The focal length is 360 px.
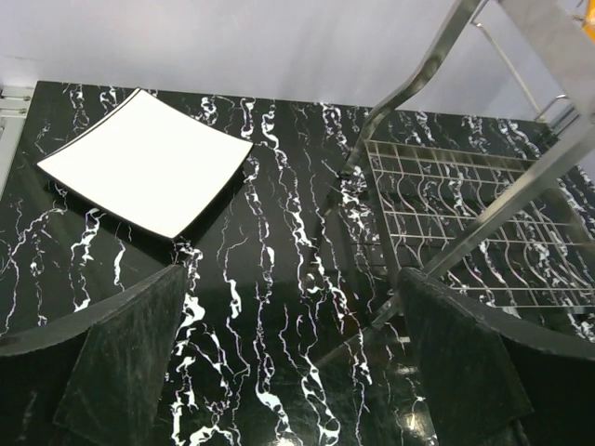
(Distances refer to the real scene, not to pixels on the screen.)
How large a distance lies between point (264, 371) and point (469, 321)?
1.246 ft

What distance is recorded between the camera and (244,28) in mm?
574

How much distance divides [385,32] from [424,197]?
29.4 cm

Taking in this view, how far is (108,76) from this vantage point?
1.988ft

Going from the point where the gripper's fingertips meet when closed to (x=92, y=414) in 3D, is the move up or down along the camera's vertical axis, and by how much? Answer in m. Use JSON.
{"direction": "down", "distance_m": 0.022}

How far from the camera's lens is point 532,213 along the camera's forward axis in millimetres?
701

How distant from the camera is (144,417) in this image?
106mm

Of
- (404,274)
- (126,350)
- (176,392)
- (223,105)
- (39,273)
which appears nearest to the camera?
(126,350)

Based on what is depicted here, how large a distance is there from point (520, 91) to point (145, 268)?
851 millimetres

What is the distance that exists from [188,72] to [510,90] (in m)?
0.69

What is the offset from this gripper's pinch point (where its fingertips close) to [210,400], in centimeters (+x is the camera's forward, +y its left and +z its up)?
(24.8, 9.6, -17.4)

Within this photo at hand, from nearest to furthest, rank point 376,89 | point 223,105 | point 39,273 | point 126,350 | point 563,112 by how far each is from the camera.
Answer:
point 126,350, point 39,273, point 223,105, point 376,89, point 563,112

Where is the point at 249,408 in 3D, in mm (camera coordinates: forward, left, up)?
(403, 55, -204)

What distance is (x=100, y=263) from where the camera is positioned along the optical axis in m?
0.45

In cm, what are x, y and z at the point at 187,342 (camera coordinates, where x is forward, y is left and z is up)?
(42.5, 13.1, -13.7)

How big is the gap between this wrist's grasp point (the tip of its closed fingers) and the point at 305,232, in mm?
402

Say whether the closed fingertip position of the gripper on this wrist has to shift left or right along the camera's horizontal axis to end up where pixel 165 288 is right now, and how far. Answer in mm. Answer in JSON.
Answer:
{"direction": "left", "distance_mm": 43}

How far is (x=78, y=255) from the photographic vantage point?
45.1 cm

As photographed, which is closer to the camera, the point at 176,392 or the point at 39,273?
the point at 176,392

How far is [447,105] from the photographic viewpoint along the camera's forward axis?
2.631 ft

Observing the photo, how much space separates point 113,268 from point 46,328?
409 mm

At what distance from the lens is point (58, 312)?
1.345ft

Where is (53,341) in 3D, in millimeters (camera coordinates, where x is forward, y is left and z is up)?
(71, 49, -23)

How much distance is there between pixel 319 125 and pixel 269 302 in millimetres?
372

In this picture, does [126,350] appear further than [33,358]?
Yes

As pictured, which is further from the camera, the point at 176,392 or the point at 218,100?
the point at 218,100

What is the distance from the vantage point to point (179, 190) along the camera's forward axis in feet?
1.65
